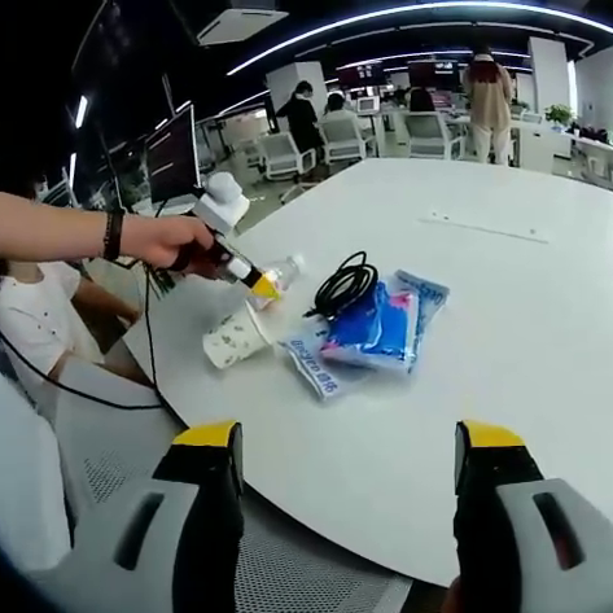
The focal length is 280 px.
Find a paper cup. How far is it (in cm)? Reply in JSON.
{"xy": [237, 337], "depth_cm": 32.2}
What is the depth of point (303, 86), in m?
2.642
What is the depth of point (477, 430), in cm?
9.1
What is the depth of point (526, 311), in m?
0.315
